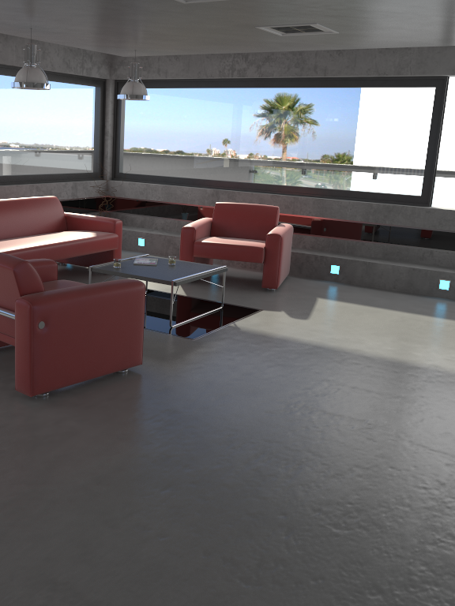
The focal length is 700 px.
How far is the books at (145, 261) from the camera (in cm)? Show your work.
Edges: (134, 260), (157, 261)
Actual size ≈ 24.1 cm
Size in pixels = sqrt((157 - 134)^2 + (261 - 260)^2) = 23 px
Distance from the camera = focal length * actual size / size in pixels = 700 * 24.1 / 23 = 733.5 cm
